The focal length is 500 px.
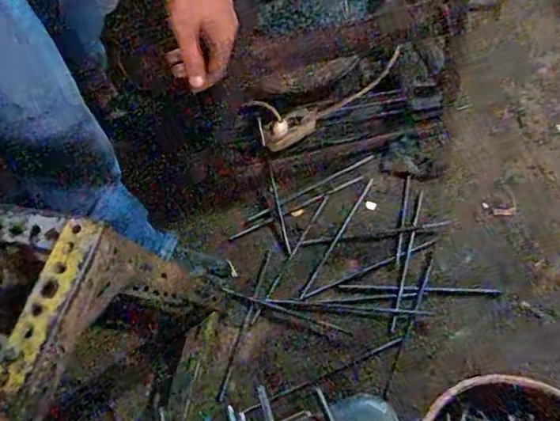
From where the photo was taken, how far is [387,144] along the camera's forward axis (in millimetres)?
1104

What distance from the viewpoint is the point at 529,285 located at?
0.942m

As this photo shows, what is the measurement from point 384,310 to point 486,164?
393 millimetres

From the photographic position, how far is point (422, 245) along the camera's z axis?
100.8 centimetres

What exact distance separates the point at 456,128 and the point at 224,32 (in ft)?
2.502

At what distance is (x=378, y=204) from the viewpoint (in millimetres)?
1045

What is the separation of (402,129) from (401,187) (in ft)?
0.458

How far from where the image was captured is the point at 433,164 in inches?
42.11

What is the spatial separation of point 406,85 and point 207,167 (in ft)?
1.595

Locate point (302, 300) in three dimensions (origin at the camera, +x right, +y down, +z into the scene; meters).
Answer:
(0.043, 0.173, 0.956)

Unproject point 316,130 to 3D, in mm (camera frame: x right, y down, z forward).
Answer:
(83, -181, 1122)

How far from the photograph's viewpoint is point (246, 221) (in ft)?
3.360

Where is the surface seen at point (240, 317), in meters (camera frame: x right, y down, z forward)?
(-0.075, 0.200, 0.928)

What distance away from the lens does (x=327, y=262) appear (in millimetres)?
1007

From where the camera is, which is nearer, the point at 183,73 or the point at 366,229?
the point at 183,73

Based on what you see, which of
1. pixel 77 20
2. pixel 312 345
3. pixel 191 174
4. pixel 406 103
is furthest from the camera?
pixel 406 103

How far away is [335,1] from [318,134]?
12.39 inches

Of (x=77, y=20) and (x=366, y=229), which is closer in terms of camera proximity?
(x=77, y=20)

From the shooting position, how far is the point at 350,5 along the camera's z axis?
44.88 inches

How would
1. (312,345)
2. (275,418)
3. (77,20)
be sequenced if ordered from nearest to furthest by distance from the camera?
(275,418) → (77,20) → (312,345)

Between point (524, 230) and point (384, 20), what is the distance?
0.553m

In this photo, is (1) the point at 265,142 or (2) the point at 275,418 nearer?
(2) the point at 275,418

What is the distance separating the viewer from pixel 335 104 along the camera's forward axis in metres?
1.134
